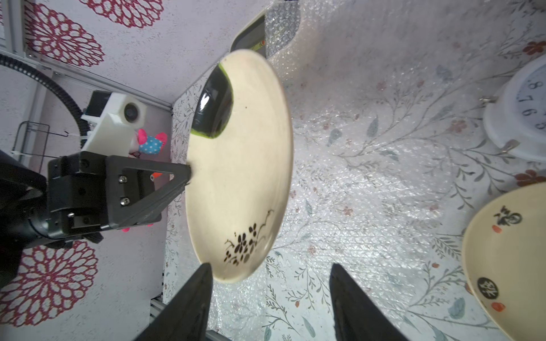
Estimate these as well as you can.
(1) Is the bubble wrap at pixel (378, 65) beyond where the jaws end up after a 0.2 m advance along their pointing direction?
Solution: Yes.
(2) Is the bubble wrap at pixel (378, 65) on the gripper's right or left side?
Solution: Right.
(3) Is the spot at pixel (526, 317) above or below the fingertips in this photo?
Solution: Below.
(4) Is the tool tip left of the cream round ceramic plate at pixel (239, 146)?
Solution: No.
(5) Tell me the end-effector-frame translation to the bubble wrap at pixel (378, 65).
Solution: Right: 6.4 in, up: 3.4 in, forward: 10.5 in.
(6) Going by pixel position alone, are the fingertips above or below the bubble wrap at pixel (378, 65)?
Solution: Below.
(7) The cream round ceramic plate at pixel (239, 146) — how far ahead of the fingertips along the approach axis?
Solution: 3.4 in.
